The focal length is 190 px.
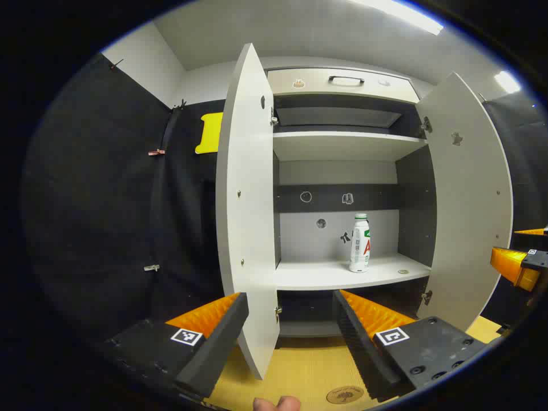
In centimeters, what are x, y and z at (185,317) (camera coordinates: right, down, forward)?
(-6.3, 8.6, 9.2)

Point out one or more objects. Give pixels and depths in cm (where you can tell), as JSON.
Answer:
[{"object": "small round disc", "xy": [403, 272], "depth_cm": 42.5}, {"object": "bottle", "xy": [359, 242], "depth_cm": 50.3}, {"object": "coaster", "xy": [343, 394]}, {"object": "cabinet", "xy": [345, 142], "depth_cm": 51.7}, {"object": "drawer", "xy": [342, 83], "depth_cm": 43.3}, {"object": "table", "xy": [303, 370]}]

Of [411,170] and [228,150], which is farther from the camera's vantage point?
[411,170]

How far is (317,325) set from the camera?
50.2 centimetres

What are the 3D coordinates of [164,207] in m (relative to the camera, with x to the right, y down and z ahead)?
(-0.613, 0.010, 0.890)

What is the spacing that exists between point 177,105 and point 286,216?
113.2 centimetres

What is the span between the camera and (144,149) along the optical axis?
77.6 cm

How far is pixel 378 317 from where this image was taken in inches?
3.22

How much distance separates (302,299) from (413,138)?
0.836 meters

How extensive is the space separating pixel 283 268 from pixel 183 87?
5.128ft

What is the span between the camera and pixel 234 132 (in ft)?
0.682

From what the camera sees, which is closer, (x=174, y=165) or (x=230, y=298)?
(x=230, y=298)

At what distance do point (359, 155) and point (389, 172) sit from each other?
0.186 meters

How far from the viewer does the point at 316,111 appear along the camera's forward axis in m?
0.591

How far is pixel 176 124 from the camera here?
938 millimetres

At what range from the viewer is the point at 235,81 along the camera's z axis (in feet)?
0.658

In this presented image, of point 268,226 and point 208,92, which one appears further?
point 208,92

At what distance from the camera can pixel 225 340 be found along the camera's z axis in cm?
8.1
